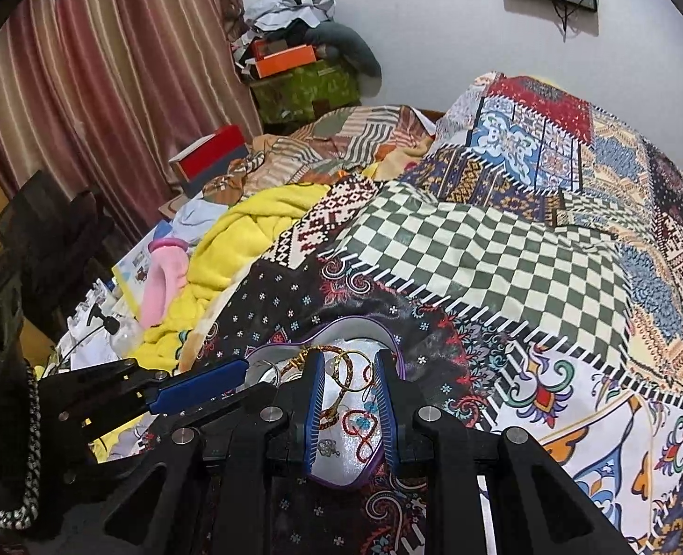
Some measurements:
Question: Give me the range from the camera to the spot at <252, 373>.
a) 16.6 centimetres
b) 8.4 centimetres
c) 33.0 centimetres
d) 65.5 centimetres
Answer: a

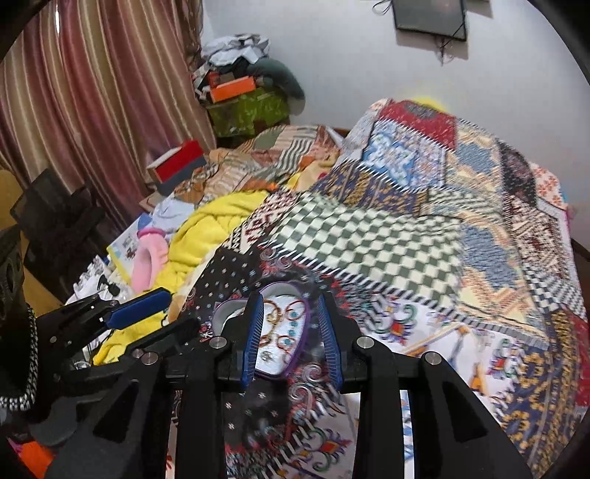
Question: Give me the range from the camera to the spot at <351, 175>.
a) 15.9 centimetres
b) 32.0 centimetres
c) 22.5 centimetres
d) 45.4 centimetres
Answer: d

